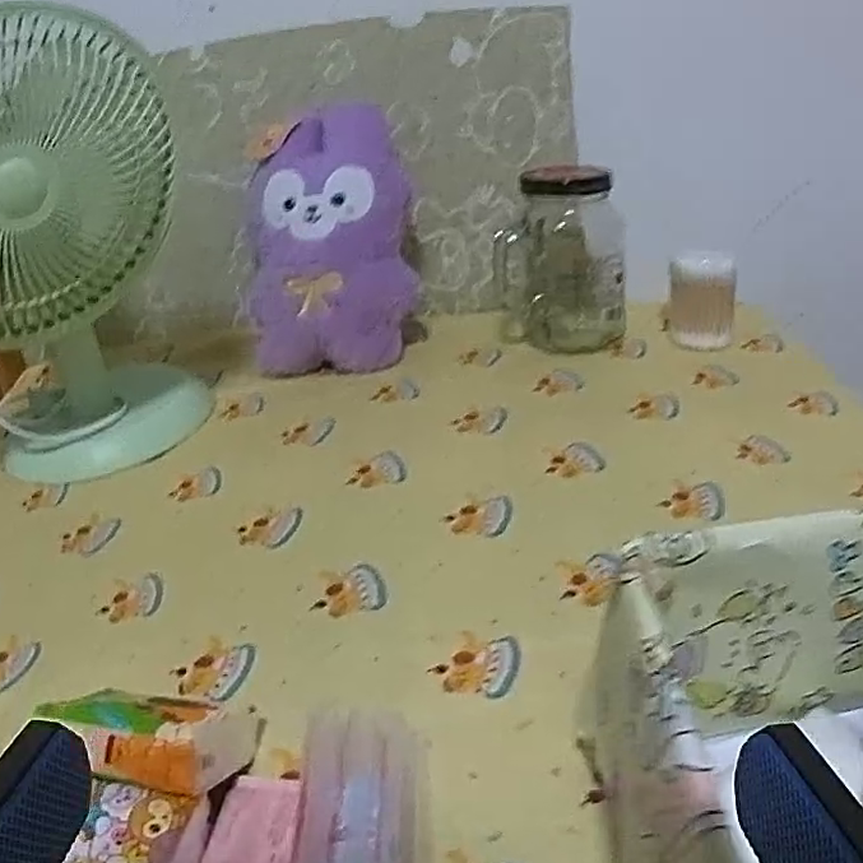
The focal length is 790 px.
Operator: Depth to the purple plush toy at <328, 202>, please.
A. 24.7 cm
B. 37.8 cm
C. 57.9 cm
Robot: C
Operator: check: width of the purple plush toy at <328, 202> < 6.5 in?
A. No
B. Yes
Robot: B
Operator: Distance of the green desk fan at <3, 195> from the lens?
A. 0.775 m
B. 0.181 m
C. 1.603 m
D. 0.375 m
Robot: D
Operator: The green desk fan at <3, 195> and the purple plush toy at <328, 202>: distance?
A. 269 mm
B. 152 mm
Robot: A
